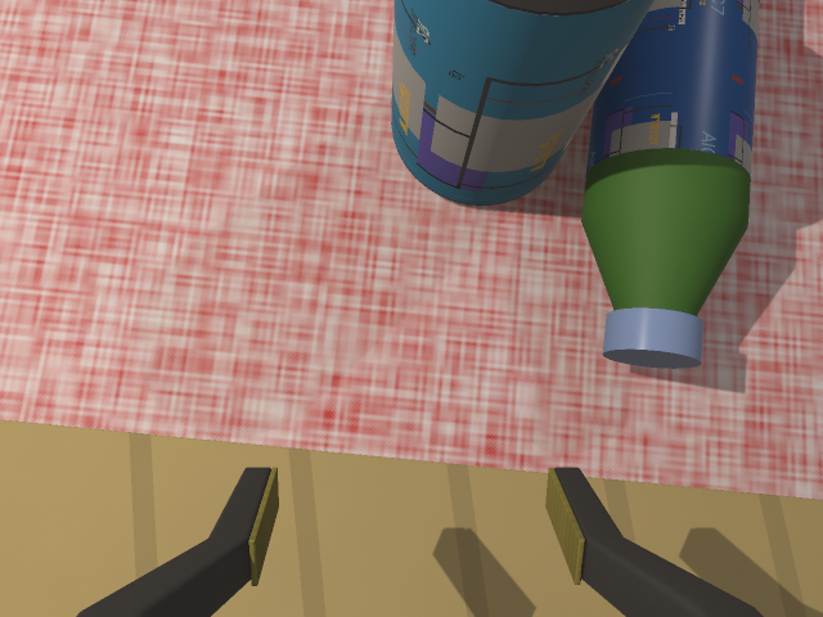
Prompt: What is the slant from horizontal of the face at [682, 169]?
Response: 10°.

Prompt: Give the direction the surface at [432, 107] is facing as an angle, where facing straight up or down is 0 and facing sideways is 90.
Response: 90°.

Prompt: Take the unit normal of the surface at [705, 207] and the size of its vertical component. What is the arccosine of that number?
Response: 25°.

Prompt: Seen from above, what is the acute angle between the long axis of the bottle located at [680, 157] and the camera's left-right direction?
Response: 81°.

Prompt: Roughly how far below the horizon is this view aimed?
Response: 78°.

